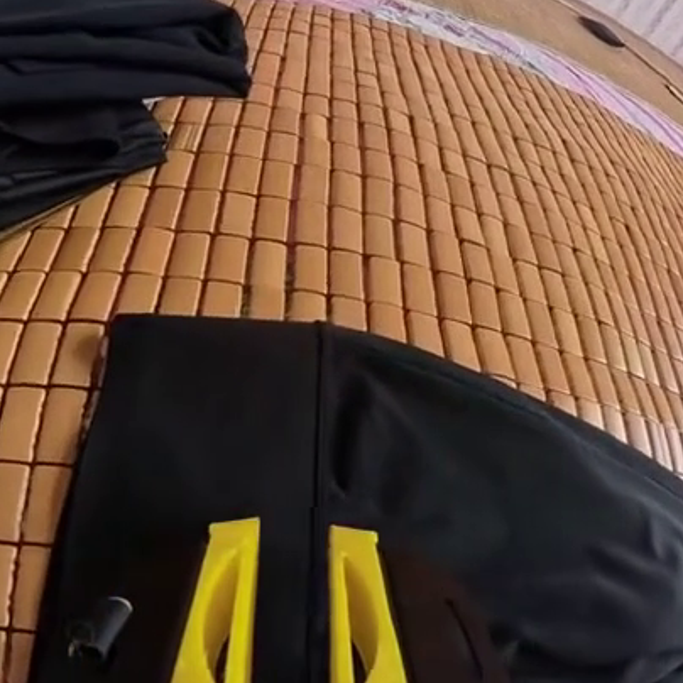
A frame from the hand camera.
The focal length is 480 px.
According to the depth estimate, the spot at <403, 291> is 315 mm from the camera.
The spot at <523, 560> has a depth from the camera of 224 mm.
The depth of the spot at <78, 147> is 261 mm.
